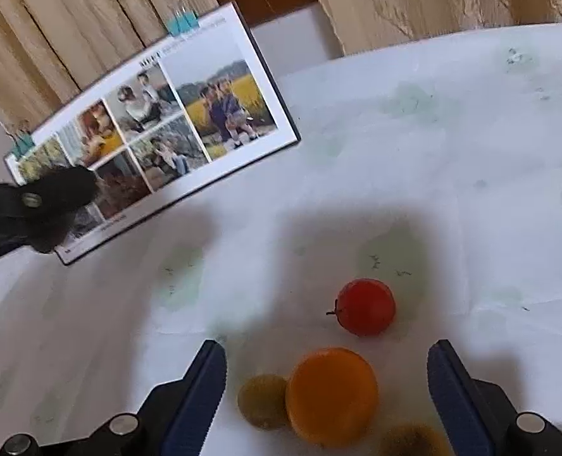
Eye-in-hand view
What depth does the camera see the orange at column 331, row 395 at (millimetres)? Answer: 133 mm.
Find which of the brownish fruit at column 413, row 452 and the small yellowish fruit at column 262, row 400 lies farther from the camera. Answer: The small yellowish fruit.
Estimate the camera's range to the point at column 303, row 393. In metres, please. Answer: 0.14 m.
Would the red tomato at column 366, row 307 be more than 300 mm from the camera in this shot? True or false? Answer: False.
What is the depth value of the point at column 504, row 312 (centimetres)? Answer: 15 cm.
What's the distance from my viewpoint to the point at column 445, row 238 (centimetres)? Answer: 19 cm.
